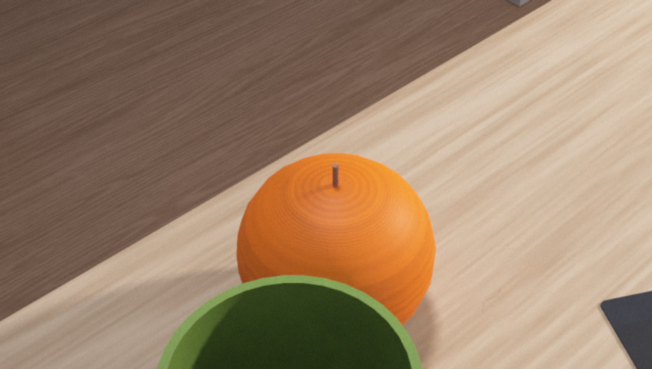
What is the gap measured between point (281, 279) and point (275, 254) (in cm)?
5.6

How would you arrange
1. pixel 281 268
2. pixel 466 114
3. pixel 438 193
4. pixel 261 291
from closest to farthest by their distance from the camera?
pixel 261 291, pixel 281 268, pixel 438 193, pixel 466 114

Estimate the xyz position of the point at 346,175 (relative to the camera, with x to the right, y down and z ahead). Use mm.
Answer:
(8, -3, 329)

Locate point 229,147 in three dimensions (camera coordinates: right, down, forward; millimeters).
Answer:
(-183, -69, 1616)

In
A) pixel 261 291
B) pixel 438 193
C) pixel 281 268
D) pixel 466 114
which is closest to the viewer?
pixel 261 291

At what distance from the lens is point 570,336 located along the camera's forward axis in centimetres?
36.5

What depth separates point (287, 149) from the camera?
63.42 inches

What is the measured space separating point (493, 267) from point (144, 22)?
165.6 centimetres

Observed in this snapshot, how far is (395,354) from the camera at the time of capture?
0.26m

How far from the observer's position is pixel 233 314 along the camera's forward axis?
0.26m

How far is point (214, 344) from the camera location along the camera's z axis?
0.874 feet

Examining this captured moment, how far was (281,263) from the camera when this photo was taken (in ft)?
1.04

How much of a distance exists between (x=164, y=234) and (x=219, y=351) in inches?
5.84

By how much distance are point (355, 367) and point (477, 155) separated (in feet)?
0.64

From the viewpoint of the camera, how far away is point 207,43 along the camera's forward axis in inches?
73.35

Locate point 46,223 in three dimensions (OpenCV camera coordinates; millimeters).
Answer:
(-485, 67, 1479)

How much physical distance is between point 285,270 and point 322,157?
53 mm

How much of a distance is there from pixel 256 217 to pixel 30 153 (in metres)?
1.39

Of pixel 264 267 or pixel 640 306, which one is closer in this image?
pixel 264 267

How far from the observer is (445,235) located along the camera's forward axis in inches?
16.05

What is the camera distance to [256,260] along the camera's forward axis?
32.5cm

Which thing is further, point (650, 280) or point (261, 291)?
point (650, 280)

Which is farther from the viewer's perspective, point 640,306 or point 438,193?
point 438,193
